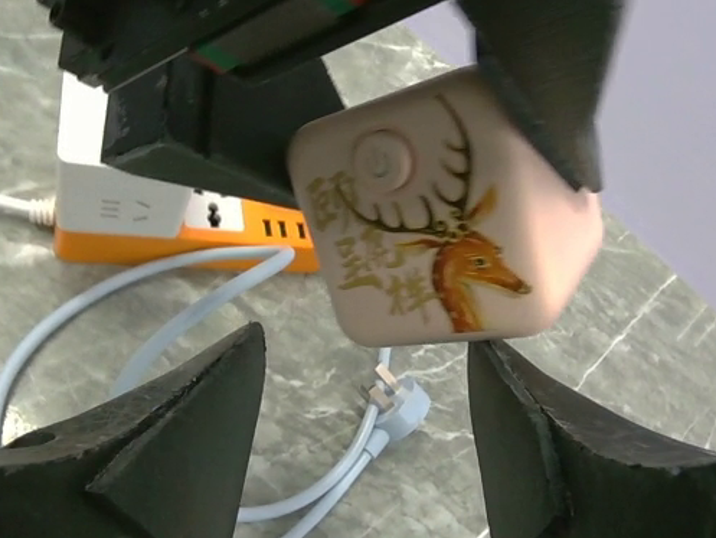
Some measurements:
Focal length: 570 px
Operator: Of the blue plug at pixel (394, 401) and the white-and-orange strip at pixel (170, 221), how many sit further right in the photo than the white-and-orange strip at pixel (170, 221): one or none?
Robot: one
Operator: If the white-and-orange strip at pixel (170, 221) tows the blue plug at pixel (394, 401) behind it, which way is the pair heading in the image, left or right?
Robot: left
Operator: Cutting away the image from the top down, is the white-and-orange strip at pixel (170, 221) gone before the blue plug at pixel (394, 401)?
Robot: yes
